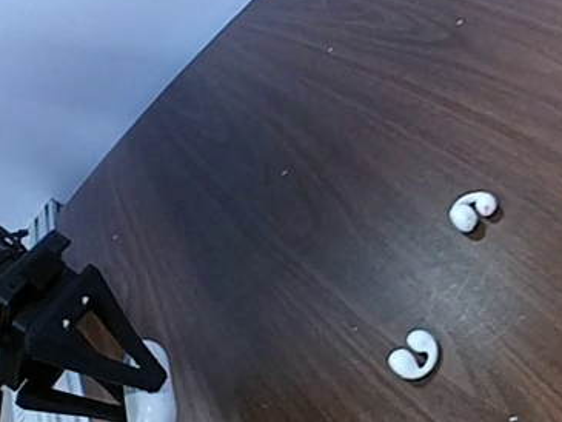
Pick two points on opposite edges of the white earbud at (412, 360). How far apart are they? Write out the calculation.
Physical span ≈ 2.8 cm
Edges: (398, 375), (434, 339)
Apparent span = √((434 − 398)² + (375 − 339)²) = 51 px
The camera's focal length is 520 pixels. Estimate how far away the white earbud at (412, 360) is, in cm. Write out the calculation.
Depth = focal length × physical span ÷ apparent span = 520 × 2.8 ÷ 51 = 28.5 cm
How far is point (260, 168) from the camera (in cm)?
46.7
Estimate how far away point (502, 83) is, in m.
0.364
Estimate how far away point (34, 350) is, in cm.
22.3
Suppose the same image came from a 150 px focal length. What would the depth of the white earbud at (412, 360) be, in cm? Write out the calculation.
Depth = focal length × physical span ÷ apparent span = 150 × 2.8 ÷ 51 = 8.2 cm
